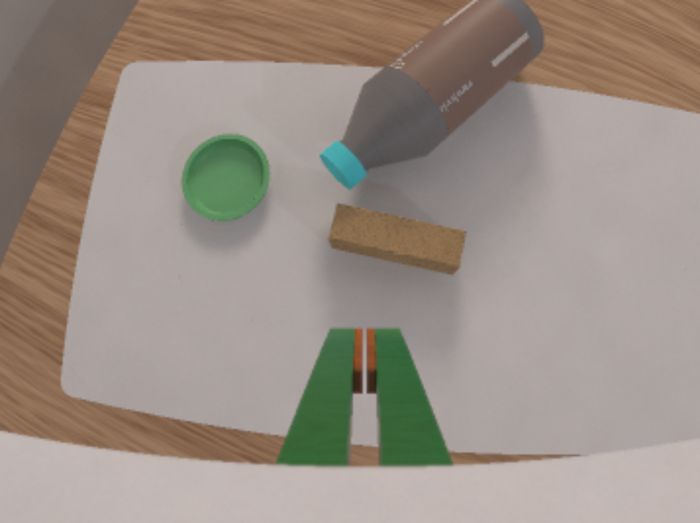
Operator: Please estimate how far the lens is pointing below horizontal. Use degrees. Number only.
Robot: 79
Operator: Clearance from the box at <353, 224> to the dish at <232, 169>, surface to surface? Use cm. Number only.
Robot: 5
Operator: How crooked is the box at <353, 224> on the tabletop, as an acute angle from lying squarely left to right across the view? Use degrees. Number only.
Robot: 13
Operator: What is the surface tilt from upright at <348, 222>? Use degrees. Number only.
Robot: 90
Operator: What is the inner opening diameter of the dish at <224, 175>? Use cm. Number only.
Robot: 6
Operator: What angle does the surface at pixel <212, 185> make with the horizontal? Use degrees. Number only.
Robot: 0
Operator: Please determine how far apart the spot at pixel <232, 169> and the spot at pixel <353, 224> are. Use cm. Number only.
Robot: 10
